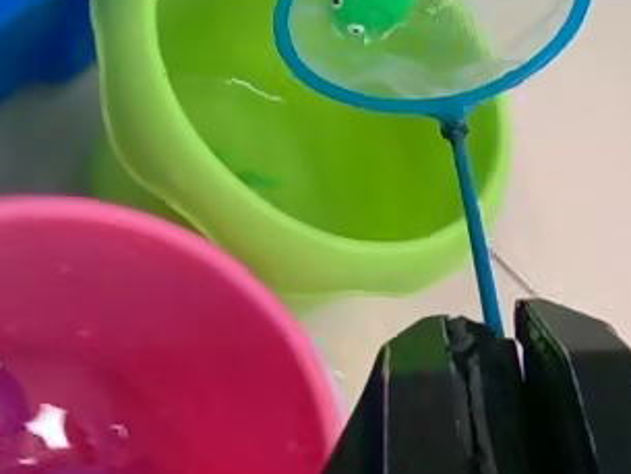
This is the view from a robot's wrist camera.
Relative to the surface at column 352, row 433, how far back does the surface at column 296, row 439 sit?
[1] 0.23 metres
[2] 0.12 metres
[3] 0.06 metres
2
Relative to the surface at column 379, row 406, how far back does the surface at column 195, row 313 sit?
[1] 0.13 metres
[2] 0.26 metres
1
Relative to the surface at column 336, row 96, how far back does the surface at column 236, row 131 sit?
[1] 0.10 metres
[2] 0.33 metres
[3] 0.18 metres
1
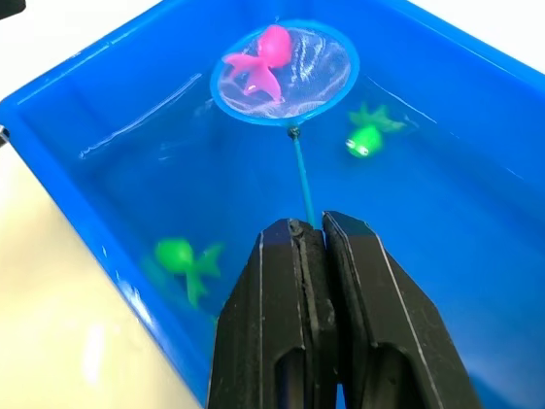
Relative to the surface at column 309, row 76, how far back does the surface at column 396, row 113 sit?
[1] 0.07 metres
[2] 0.12 metres
[3] 0.04 metres
3
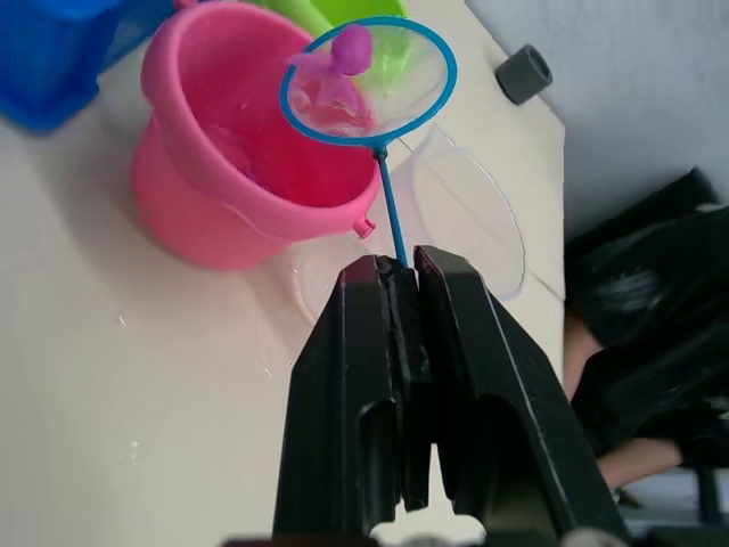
Relative to the magenta fish at column 337, row 91, how far back does the surface at column 664, row 268 sit?
[1] 0.32 metres
[2] 0.63 metres
2
